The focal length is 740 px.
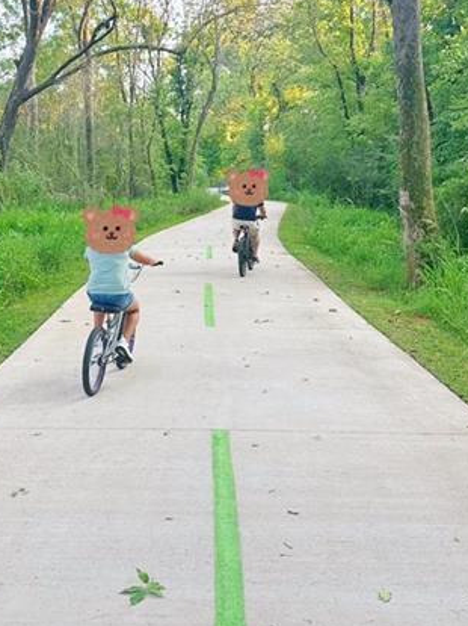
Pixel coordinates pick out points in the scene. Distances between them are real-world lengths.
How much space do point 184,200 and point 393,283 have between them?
2553cm

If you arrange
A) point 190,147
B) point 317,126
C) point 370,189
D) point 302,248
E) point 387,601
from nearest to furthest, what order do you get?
1. point 387,601
2. point 302,248
3. point 370,189
4. point 317,126
5. point 190,147

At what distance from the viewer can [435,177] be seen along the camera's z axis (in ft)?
51.6

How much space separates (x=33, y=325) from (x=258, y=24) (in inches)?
1258

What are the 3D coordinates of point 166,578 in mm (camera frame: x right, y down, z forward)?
(-277, 1082, 3248)

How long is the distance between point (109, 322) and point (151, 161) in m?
37.0

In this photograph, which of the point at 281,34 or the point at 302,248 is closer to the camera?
the point at 302,248

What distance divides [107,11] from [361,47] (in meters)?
13.1

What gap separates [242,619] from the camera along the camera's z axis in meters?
2.96

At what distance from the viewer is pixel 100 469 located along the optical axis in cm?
440

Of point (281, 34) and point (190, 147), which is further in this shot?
point (190, 147)

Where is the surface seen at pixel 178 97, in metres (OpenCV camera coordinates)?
(-3.19, -12.40, 41.38)

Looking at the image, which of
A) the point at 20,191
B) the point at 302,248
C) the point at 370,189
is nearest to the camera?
the point at 302,248

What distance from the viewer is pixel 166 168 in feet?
143

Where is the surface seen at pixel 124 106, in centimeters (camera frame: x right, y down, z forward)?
(-606, -1138, 3973)

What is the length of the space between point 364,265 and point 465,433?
26.7 feet

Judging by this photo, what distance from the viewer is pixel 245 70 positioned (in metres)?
45.0

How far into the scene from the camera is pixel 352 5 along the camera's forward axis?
2828 cm

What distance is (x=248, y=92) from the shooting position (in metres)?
46.5

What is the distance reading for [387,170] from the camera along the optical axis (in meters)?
23.6

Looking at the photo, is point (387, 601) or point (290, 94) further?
point (290, 94)

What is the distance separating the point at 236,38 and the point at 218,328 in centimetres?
3424

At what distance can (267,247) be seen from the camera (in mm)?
16912
